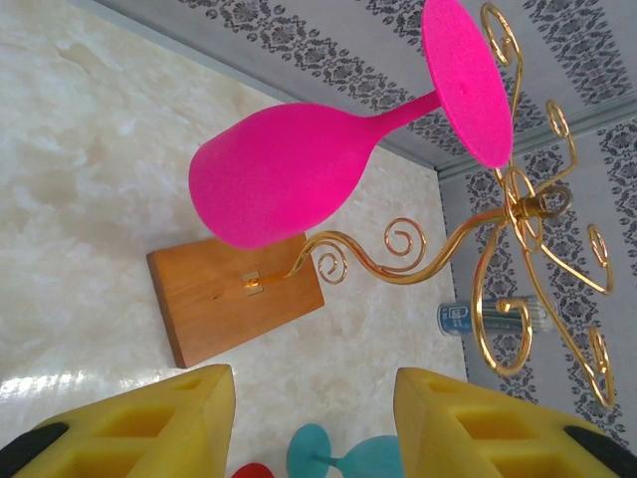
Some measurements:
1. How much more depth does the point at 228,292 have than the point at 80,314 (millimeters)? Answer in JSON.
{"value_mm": 87}
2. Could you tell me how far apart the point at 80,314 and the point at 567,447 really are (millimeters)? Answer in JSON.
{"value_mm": 378}
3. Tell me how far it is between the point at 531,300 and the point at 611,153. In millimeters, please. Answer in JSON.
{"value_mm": 332}
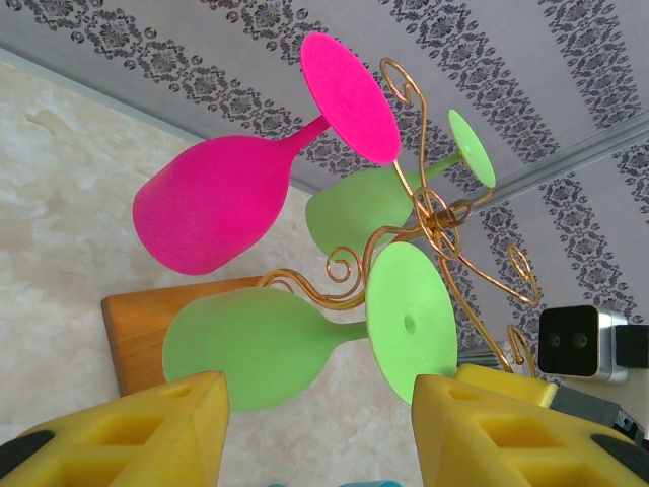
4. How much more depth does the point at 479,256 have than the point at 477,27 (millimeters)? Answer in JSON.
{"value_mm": 381}
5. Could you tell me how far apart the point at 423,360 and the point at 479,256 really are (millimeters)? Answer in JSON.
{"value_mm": 780}
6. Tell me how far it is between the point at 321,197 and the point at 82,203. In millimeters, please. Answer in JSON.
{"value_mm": 261}
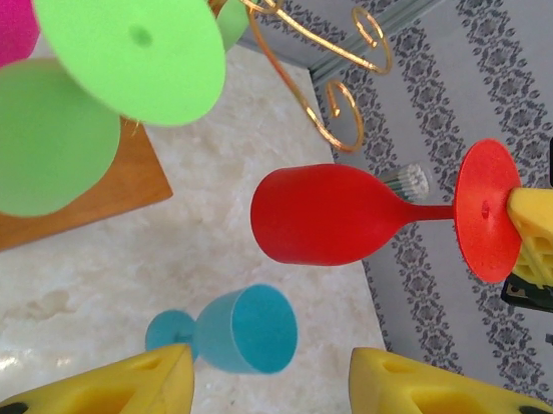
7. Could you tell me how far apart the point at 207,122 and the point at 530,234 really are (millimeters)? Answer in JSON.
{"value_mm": 501}
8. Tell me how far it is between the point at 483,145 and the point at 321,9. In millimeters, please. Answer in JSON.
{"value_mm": 674}
